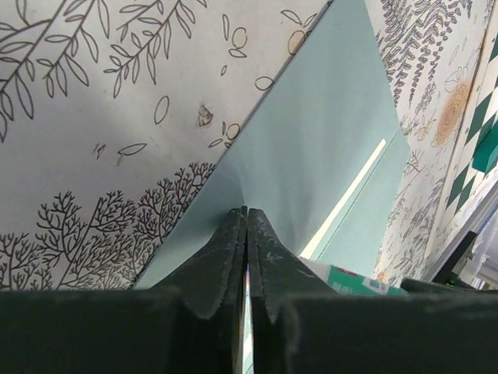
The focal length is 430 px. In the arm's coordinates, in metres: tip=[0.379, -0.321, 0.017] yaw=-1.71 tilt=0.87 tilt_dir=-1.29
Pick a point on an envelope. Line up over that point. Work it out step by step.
Envelope: pixel (317, 119)
Spot straight below the gripper: (236, 211)
Error right in the image ≈ 0.042 m
Error up in the image ≈ 0.021 m
Image right, in the arm's axes = (cos(yaw), sin(yaw)) = (cos(-1.71), sin(-1.71)) = (-0.139, -0.990)
Image up, in the arm's axes = (-sin(yaw), cos(yaw)) = (0.990, -0.139)
Move = error right * image right + error up * image up = 0.042 * (-0.139, -0.990) + 0.021 * (0.990, -0.139) = (0.015, -0.044) m
Target = tip + move = (0.379, -0.321) + (0.015, -0.044) = (0.394, -0.365) m
Distance to move = sqrt(0.015^2 + (-0.044)^2) = 0.046 m
Lined up before moving (within 0.02 m)? 0.046 >= 0.02, so no
